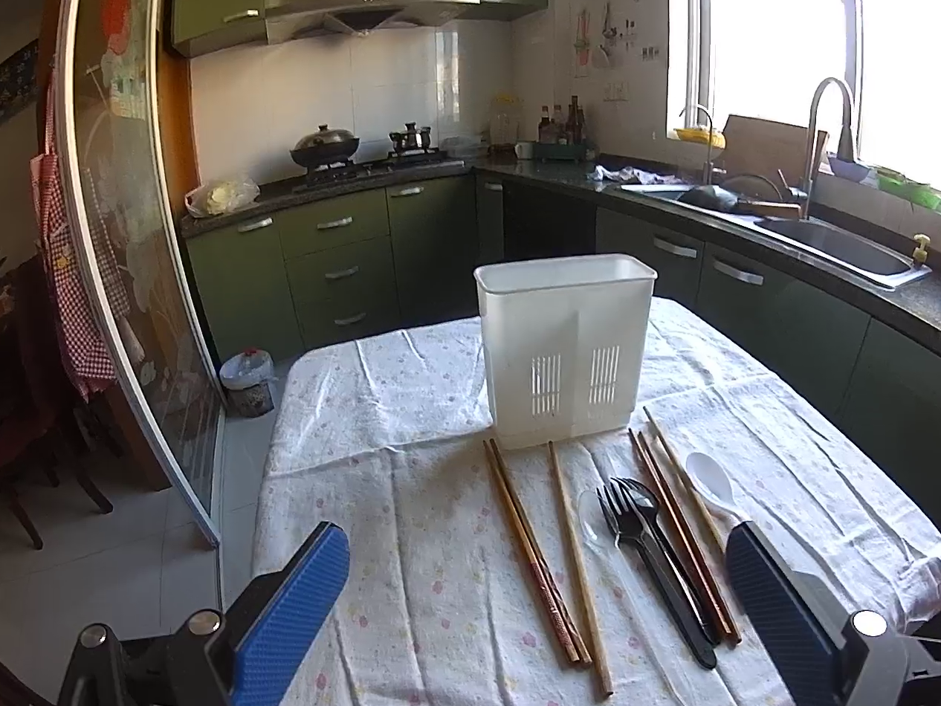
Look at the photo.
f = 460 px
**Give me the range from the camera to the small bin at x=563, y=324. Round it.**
around 36 cm

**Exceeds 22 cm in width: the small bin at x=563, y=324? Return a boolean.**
false

